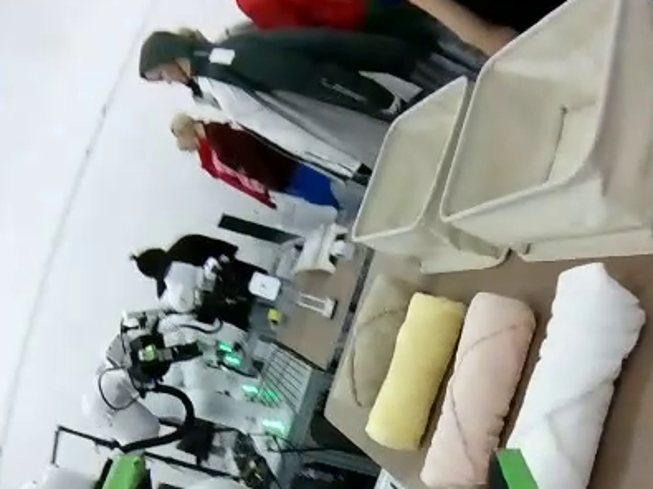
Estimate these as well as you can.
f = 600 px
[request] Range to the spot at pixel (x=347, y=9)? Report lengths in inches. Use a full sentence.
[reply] Along the camera's viewing axis, the spot at pixel (x=347, y=9) is 89.3 inches out.
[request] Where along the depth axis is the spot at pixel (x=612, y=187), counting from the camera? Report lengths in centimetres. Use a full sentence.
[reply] In camera coordinates, the spot at pixel (x=612, y=187) has a depth of 43.3 centimetres.
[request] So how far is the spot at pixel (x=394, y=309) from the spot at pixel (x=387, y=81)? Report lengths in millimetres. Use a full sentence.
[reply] The distance of the spot at pixel (x=394, y=309) from the spot at pixel (x=387, y=81) is about 1629 millimetres.
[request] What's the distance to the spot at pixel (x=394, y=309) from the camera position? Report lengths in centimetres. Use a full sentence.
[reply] From the viewpoint of this photo, the spot at pixel (x=394, y=309) is 91.3 centimetres away.
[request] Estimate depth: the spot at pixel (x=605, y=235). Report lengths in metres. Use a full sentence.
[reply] Relative to the camera, the spot at pixel (x=605, y=235) sits at a depth of 0.507 metres.
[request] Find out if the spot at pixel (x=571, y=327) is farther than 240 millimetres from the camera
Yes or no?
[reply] Yes
